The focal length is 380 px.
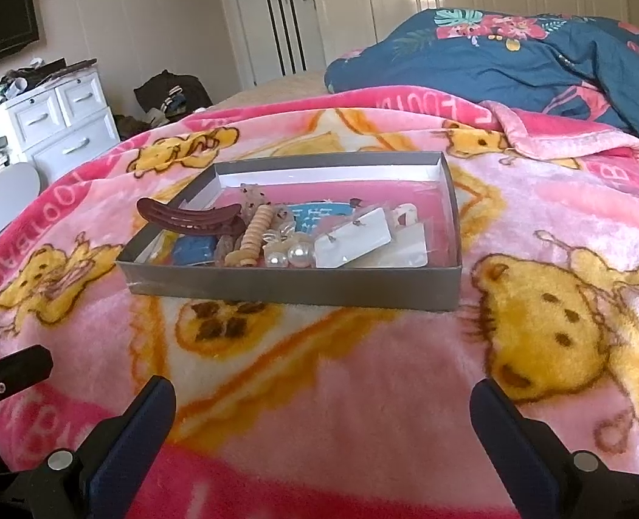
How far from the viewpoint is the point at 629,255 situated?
0.265m

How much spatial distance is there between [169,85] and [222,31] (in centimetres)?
131.1

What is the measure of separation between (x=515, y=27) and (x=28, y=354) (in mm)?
780

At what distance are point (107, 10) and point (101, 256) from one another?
2.174 m

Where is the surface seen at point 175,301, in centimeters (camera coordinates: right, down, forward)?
(-12.8, 3.6, 31.3)

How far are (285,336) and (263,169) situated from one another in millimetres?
285

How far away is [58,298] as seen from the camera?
0.334 m

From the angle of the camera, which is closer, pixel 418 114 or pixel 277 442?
pixel 277 442

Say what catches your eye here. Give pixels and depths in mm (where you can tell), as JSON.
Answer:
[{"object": "dark red hair clip", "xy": [193, 217], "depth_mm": 349}, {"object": "beaded band", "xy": [256, 236]}, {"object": "shallow grey box", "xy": [289, 287], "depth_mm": 277}]

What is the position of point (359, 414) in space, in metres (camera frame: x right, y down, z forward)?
(0.022, 0.087, 0.196)

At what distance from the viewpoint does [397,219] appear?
315 millimetres

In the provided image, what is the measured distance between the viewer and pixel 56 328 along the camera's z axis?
0.960 feet

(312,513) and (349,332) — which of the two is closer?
(312,513)

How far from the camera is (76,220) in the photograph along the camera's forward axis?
511 mm

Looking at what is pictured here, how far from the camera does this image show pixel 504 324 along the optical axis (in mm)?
234

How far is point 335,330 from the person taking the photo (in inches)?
10.06

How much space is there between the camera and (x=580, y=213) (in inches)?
12.69

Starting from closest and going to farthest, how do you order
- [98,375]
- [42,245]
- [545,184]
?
1. [98,375]
2. [545,184]
3. [42,245]
